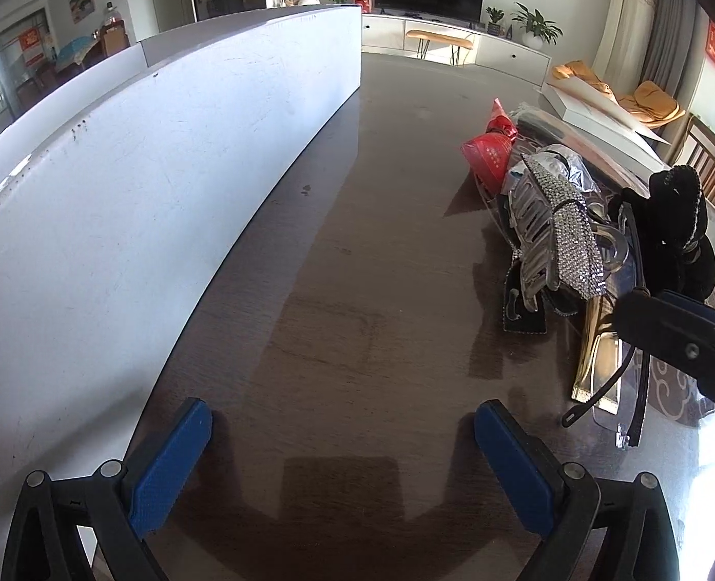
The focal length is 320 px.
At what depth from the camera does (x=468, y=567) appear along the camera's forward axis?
0.254 feet

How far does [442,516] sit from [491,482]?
2.3cm

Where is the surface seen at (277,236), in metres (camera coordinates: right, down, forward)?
(-0.042, -0.029, 0.163)

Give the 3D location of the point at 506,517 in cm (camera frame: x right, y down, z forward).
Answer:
(5.9, 8.5, 8.9)

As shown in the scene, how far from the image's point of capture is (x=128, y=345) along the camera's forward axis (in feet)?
0.302

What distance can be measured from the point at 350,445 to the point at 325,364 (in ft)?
0.111

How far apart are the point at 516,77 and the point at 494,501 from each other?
293.8 centimetres

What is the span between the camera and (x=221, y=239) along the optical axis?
143 mm

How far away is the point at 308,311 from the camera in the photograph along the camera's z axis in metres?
0.138

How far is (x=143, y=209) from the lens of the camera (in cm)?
8.6

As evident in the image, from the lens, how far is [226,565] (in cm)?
7.4

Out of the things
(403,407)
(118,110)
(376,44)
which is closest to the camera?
(118,110)

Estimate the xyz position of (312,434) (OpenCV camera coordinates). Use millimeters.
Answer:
(-16, 53, 107)

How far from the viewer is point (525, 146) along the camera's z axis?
9.81 inches

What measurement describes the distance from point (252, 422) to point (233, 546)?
0.051m

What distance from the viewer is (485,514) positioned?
0.090 m

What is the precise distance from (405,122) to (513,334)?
20.8 centimetres

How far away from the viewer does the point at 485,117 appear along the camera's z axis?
0.917 ft

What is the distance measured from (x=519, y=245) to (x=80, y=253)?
18.4cm

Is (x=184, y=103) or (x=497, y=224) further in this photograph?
(x=497, y=224)

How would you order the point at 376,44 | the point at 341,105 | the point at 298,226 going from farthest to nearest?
the point at 376,44
the point at 341,105
the point at 298,226

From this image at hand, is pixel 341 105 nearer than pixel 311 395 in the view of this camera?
No

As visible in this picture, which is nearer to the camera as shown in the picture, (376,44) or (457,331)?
(457,331)
